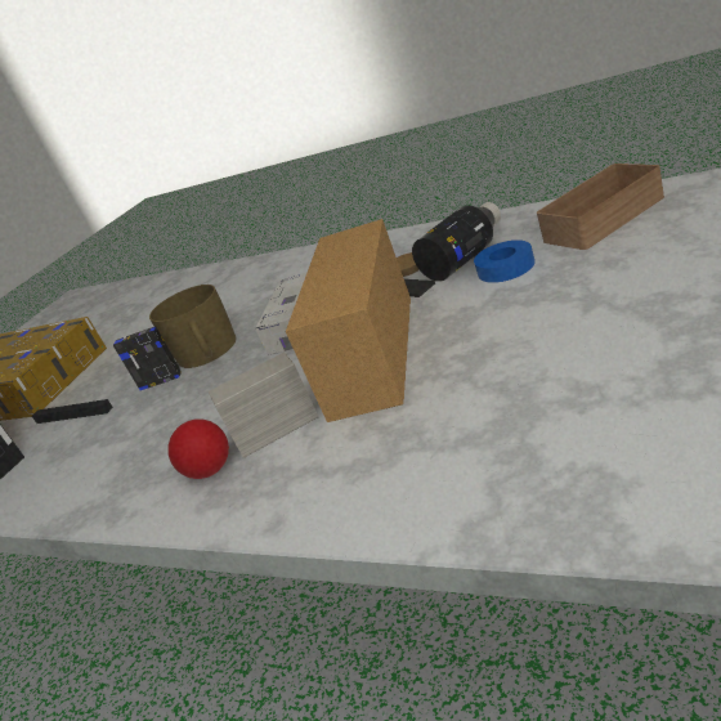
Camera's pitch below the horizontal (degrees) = 28
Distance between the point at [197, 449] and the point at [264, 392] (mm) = 81
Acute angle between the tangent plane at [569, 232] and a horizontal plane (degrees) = 90
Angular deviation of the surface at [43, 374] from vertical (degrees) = 0
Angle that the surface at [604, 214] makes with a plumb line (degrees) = 0
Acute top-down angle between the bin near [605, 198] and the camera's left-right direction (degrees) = 33
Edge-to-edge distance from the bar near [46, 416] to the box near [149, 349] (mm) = 38
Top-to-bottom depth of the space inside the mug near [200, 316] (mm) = 66
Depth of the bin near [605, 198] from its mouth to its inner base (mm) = 37
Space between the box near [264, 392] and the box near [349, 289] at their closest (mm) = 11
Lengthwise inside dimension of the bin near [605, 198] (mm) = 136
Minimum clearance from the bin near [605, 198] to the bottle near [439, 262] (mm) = 59
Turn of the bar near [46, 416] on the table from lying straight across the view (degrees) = 16
